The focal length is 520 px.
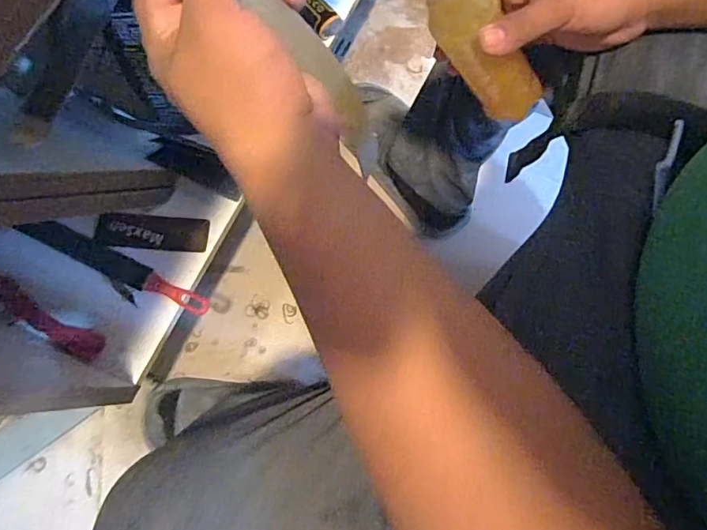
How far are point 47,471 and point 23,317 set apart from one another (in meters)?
0.277

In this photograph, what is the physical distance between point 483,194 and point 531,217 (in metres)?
0.077

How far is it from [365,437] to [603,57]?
1.128 feet

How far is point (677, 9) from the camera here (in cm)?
34.3

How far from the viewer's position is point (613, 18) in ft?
1.145

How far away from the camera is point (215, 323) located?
2.508 ft

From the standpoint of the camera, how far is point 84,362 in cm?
56.2

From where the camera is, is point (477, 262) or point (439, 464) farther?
point (477, 262)

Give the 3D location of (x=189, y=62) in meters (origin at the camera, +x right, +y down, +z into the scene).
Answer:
(-0.071, -0.088, 0.217)

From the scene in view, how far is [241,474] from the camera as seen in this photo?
0.253m

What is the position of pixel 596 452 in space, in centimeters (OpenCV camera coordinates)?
(9.6, 7.4, 22.0)

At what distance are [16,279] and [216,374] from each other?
0.291m

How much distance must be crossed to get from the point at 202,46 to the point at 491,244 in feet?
2.110

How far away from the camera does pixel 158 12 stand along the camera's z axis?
0.235 metres

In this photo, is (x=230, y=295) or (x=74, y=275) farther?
(x=230, y=295)

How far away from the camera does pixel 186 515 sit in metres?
0.239

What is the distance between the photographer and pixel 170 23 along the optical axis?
23.7 cm

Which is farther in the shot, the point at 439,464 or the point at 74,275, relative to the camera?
the point at 74,275

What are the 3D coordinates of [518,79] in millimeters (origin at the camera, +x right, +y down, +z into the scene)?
(132, -150, 416)

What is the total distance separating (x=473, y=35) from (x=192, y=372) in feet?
1.920

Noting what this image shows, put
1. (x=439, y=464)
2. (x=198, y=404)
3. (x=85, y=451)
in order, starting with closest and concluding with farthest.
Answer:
(x=439, y=464), (x=198, y=404), (x=85, y=451)

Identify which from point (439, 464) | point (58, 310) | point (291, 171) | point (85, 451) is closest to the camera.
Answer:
point (439, 464)

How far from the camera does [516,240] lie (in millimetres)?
792
